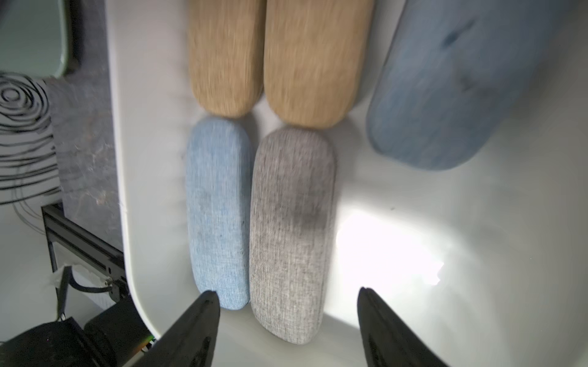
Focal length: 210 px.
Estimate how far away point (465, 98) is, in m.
0.098
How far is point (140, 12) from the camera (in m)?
0.142
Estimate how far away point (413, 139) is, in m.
0.111
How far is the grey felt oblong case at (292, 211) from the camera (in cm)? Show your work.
Real span ≈ 15.8 cm
Endpoints: (285, 340), (298, 128)
Span in pixels = √((298 - 285)² + (340 - 128)²) = 212 px
Distance = focal length × real span / span in pixels = 210 × 15.8 / 212 = 15.7 cm
